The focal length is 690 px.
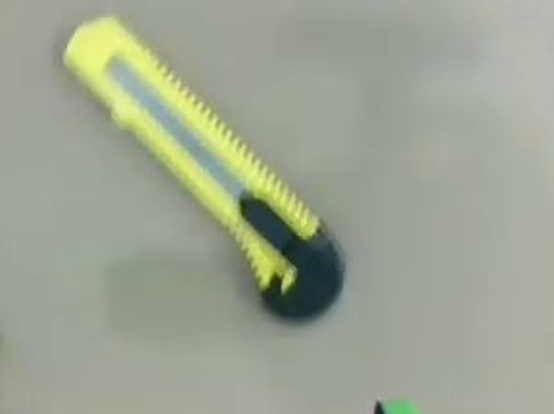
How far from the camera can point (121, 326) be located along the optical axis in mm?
278

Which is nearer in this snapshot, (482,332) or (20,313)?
(20,313)

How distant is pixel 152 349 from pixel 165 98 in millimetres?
103

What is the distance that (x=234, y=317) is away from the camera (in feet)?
0.934

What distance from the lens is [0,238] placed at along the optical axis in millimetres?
267

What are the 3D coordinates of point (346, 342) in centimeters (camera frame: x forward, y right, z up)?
(29.3, 3.0, -5.7)

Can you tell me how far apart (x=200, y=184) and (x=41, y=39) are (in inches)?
3.44

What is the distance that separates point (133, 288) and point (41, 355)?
0.049 meters

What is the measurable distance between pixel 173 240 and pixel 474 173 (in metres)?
0.132

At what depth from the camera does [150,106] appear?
0.268 m

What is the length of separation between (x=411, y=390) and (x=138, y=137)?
16.1 centimetres

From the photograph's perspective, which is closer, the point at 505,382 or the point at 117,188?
the point at 117,188

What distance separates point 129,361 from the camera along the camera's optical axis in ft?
0.919

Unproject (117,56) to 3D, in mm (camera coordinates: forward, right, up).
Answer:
(261, -61, 59)

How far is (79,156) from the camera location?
269 mm

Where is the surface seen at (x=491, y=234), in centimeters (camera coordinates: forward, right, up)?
(29.8, 9.5, -1.2)

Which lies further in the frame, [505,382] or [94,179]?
[505,382]

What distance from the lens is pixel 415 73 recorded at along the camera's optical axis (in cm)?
28.6

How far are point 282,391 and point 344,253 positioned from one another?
65mm

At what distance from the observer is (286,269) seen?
0.275m

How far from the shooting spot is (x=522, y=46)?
0.957 ft
